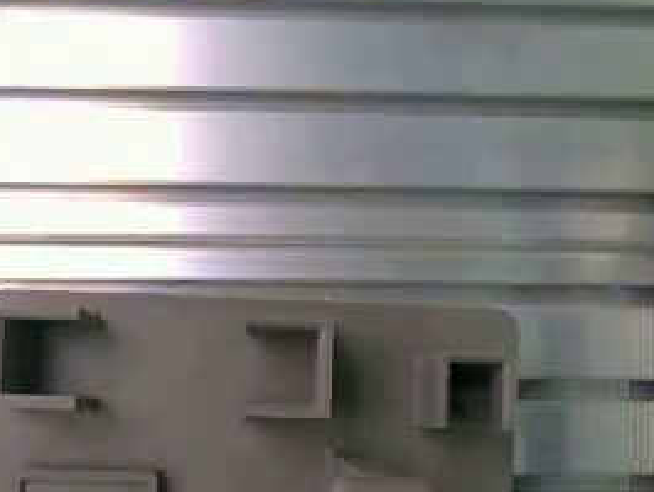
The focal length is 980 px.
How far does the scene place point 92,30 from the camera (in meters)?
0.419

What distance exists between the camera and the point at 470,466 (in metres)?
0.394

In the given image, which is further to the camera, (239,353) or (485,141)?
(485,141)

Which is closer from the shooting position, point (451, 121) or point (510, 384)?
point (510, 384)

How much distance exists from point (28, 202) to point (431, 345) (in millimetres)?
177

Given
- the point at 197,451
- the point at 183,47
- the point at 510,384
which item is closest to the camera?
the point at 510,384

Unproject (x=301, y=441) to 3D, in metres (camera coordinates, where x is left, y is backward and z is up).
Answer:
(0.011, -0.390, -0.079)

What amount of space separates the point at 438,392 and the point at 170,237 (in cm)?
13.0

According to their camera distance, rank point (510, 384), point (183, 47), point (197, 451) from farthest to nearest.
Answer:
1. point (183, 47)
2. point (197, 451)
3. point (510, 384)

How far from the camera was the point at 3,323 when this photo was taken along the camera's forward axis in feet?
1.167

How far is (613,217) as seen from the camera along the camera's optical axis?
0.419 meters

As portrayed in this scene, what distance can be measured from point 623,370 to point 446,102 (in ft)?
0.443

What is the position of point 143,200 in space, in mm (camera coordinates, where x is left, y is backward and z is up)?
(76, -410, 18)

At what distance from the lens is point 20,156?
0.409m

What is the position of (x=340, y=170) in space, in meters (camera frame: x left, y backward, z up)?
(-0.005, -0.415, 0.030)

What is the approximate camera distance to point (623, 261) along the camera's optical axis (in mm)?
417

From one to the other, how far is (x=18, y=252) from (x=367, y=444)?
164mm

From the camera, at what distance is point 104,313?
396 millimetres

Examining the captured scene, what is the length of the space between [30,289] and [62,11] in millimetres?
117

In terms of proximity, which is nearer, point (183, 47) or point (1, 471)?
point (1, 471)

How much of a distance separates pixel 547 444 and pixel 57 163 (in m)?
0.235

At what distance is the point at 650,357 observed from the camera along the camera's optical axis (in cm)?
41.1

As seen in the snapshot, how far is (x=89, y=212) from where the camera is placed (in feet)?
1.336
